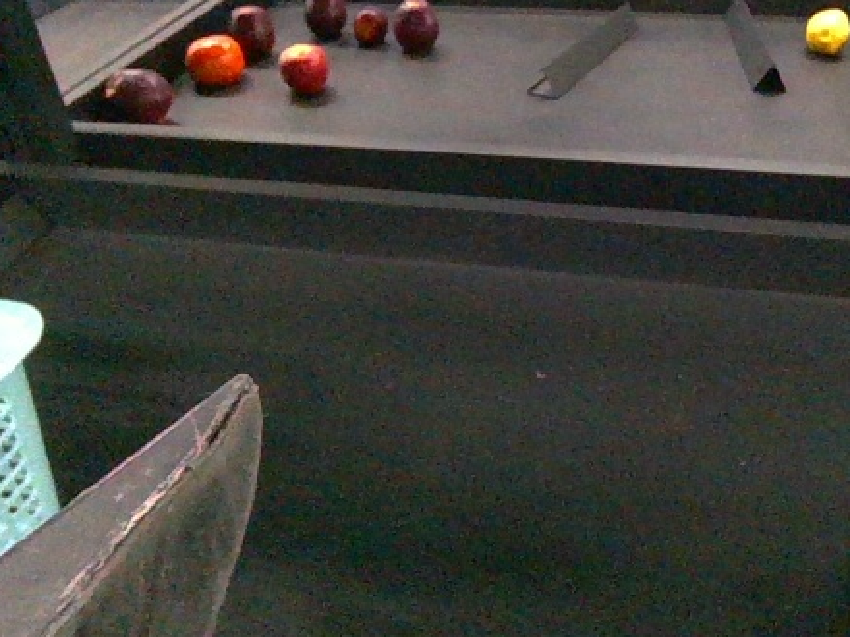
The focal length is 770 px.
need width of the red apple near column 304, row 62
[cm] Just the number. 7.3
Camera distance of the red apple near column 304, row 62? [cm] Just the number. 118.1
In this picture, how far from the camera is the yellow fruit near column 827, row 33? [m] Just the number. 1.254
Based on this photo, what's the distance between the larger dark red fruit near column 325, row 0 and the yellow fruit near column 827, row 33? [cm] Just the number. 85.7
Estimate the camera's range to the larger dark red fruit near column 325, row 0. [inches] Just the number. 53.4
